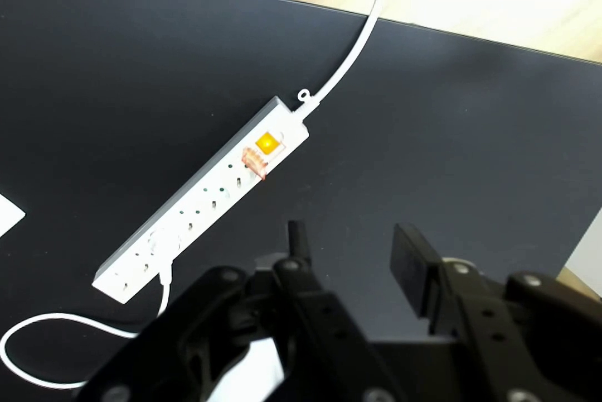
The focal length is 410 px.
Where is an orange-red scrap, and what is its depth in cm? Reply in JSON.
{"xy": [253, 162], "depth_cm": 44.2}
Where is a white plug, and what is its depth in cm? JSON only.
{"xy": [163, 245], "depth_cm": 47.9}
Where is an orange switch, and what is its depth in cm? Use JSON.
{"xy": [267, 143], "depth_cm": 44.6}
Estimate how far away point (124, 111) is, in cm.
44.7
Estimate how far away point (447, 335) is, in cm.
10.8
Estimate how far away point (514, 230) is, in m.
0.587
